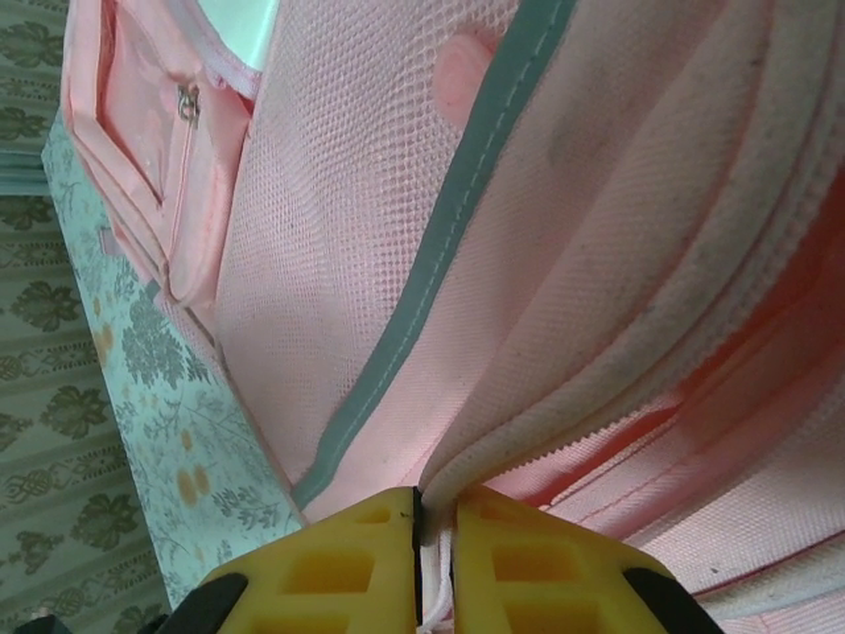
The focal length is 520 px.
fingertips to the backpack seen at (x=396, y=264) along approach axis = 5.3 cm
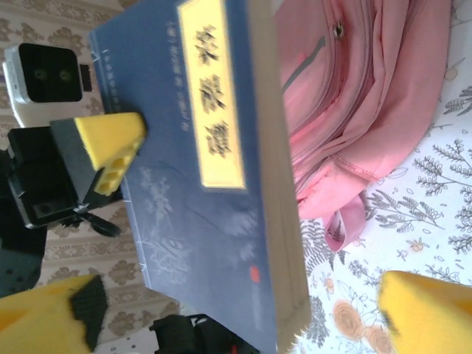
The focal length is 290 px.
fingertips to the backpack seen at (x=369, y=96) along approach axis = 17.1 cm
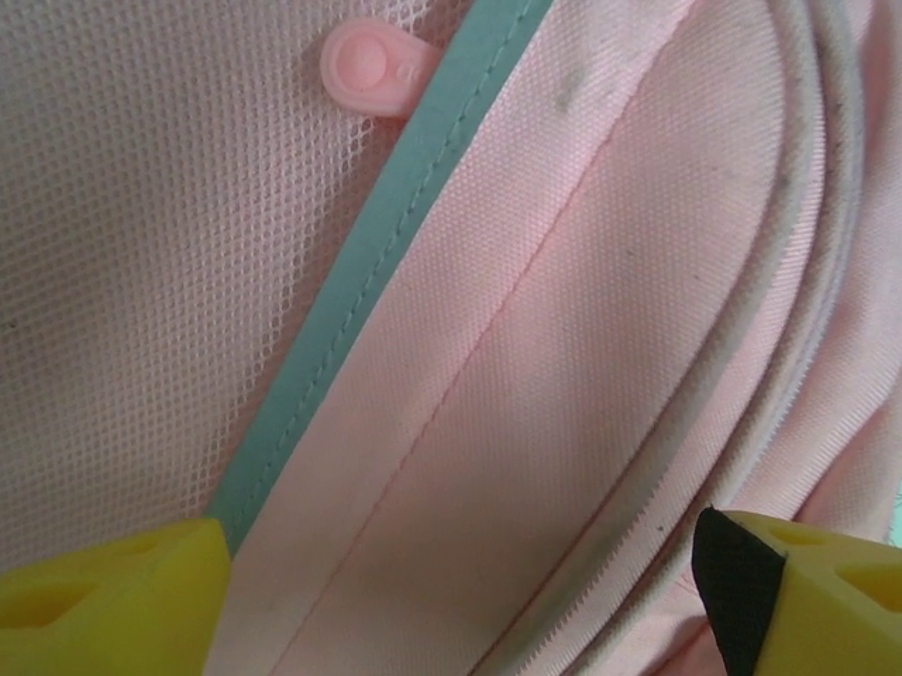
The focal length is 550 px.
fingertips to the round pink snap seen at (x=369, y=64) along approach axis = 2.5 cm
